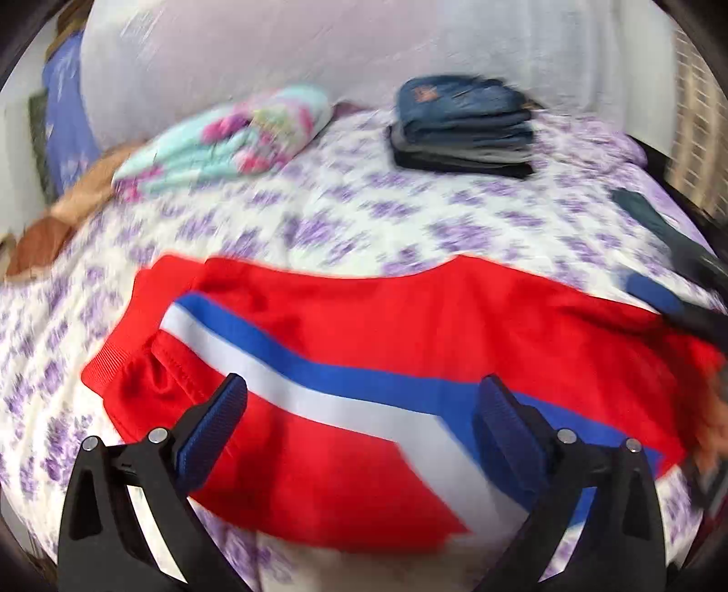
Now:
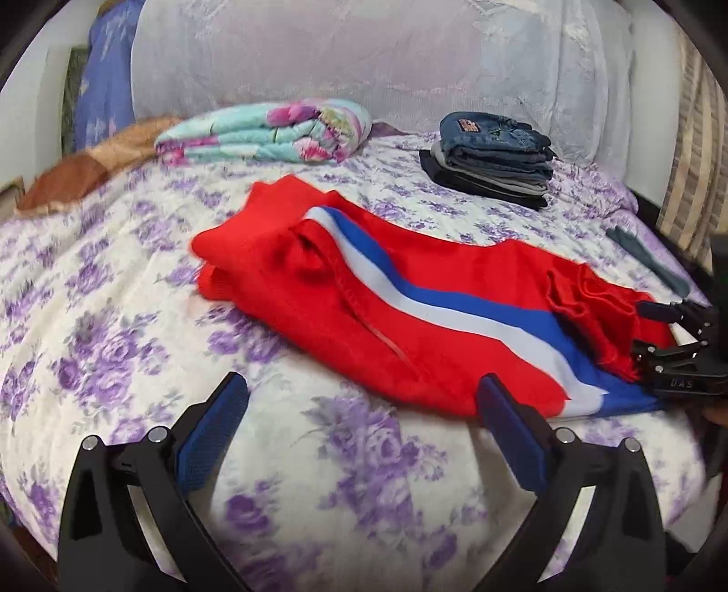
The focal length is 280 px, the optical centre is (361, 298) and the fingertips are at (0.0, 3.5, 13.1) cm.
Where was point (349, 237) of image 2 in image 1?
[214, 329]
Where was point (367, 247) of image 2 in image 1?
[238, 334]
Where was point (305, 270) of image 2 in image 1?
[158, 395]
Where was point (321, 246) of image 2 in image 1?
[168, 365]
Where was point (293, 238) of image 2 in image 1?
[145, 359]
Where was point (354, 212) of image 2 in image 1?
[236, 279]
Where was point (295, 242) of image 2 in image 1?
[147, 363]
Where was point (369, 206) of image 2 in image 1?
[296, 229]
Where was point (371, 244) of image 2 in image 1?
[244, 327]
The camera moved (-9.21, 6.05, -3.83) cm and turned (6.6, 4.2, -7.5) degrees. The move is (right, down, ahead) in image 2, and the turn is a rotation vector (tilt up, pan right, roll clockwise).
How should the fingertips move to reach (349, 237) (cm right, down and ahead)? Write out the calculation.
In image 1: (214, 329)
Lens distortion: too large to triangulate
Estimated depth ≈ 17.2 cm
Right of the camera = (x − centre x) × depth ÷ focal length = (349 − 361) × 17.2 ÷ 280 = -0.7 cm
Down from the camera = (y − centre y) × depth ÷ focal length = (237 − 298) × 17.2 ÷ 280 = -3.7 cm
Offset = (right, down, depth) − fingertips = (-0.7, -3.7, 17.2) − (0.0, 3.5, 13.1) = (-0.7, -7.2, 4.1) cm
Is that point where the fingertips would close? no
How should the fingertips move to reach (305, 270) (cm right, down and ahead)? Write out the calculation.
In image 1: (158, 395)
Lens distortion: too large to triangulate
Estimated depth ≈ 13.2 cm
Right of the camera = (x − centre x) × depth ÷ focal length = (305 − 361) × 13.2 ÷ 280 = -2.6 cm
Down from the camera = (y − centre y) × depth ÷ focal length = (270 − 298) × 13.2 ÷ 280 = -1.3 cm
Offset = (right, down, depth) − fingertips = (-2.6, -1.3, 13.2) − (0.0, 3.5, 13.1) = (-2.6, -4.8, 0.1) cm
Is that point where the fingertips would close? no
